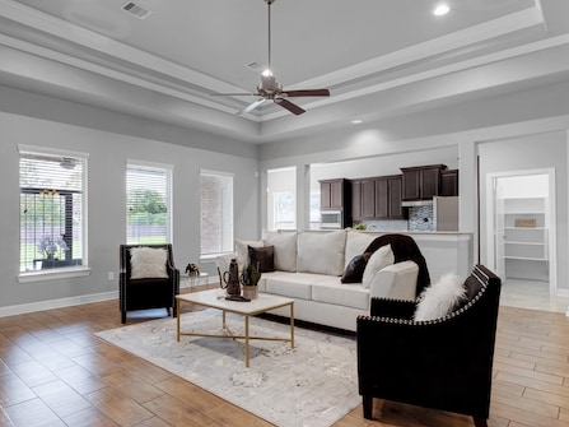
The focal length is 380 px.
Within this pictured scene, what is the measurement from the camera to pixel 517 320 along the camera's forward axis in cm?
480

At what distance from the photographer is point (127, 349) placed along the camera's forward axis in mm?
3447

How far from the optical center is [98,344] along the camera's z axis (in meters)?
3.58

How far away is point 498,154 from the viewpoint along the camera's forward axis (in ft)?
24.2

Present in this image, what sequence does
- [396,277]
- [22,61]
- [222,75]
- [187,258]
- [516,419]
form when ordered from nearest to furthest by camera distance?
[516,419] < [396,277] < [22,61] < [222,75] < [187,258]

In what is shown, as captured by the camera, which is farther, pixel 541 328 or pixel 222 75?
pixel 222 75

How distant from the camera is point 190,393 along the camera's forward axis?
264 centimetres

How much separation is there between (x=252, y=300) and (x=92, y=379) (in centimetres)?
145

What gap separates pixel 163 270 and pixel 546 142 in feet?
21.9

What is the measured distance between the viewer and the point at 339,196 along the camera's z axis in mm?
9575

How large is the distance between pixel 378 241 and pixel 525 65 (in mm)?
2793

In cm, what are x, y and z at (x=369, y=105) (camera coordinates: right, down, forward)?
(131, -168, 599)

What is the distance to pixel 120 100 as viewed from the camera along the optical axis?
520cm

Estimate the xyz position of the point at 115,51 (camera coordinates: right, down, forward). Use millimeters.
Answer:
(-2073, -1973, 4515)

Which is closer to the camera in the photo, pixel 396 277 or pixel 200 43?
pixel 396 277

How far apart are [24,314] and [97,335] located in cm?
155

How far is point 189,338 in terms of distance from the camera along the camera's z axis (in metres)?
3.81

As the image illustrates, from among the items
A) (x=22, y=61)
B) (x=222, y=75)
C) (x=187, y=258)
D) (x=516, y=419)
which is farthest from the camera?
(x=187, y=258)

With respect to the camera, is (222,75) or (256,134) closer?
(222,75)

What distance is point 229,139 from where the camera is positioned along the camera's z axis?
7486 millimetres

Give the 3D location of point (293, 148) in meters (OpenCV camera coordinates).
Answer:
(0.16, -1.29, 7.58)

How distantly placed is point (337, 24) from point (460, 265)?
3250 mm

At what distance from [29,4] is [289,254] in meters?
3.94
